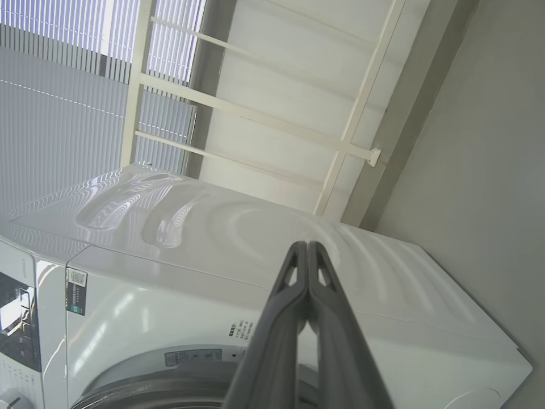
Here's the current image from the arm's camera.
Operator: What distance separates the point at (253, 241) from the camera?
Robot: 48.8cm.
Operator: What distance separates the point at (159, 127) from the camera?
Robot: 110.9cm.
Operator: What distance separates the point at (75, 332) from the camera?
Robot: 34.5cm.
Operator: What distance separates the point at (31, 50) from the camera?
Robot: 105.6cm.
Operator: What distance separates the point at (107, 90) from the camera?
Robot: 109.1cm.
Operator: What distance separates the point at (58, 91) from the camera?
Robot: 110.2cm.
